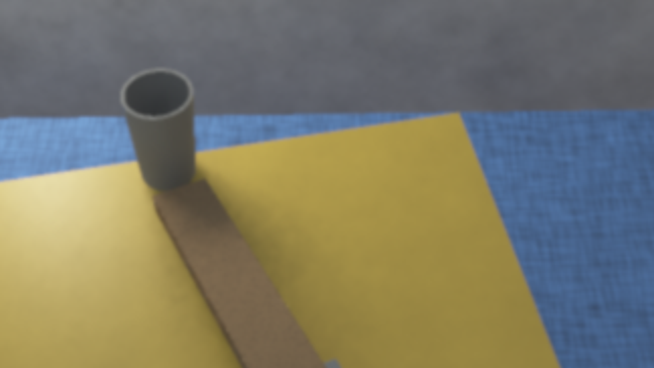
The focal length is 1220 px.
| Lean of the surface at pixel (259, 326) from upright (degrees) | 78 |
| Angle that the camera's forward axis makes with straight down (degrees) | 42 |
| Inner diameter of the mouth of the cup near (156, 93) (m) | 0.050 |
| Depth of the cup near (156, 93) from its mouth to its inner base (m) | 0.082 |
